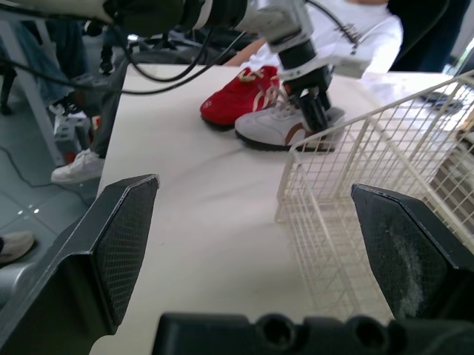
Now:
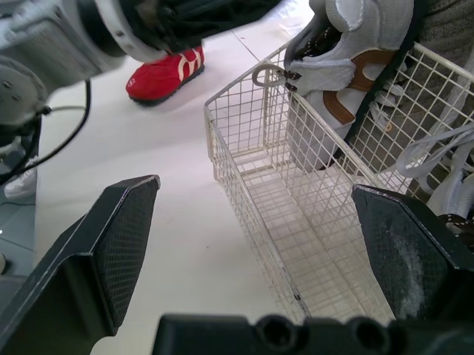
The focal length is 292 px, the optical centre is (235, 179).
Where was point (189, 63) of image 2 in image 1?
[265, 97]
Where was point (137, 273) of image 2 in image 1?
on the gripper
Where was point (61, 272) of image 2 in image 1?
on the gripper
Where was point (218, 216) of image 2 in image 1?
[274, 262]
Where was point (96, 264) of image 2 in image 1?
on the gripper
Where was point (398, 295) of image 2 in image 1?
on the gripper
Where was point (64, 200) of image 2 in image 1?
hidden
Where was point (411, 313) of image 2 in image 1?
on the gripper
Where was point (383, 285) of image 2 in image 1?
on the gripper
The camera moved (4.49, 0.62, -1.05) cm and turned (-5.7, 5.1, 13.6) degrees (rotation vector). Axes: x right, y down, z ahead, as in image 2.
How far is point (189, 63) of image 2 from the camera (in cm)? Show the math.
Match in image 1: (265, 97)
Lens distortion: small
Without the rotation = (265, 97) rotated by (5.7, -5.1, -13.6) degrees = (215, 63)
Parallax in x = 215 - 189 = 26 px
Pixels from centre = 215 - 235 = -20 px
Depth = (focal length * move right - pixels from centre * move ahead) / parallax = (292 * 4.49 - (-20) * (-1.05)) / 26 = (1311.08 - 21) / 26 = 1290.08 / 26 = 49.6 cm
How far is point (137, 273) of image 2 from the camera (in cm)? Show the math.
Match in image 1: it moves with the camera, so can't triangulate
Depth ≈ 7.8 cm
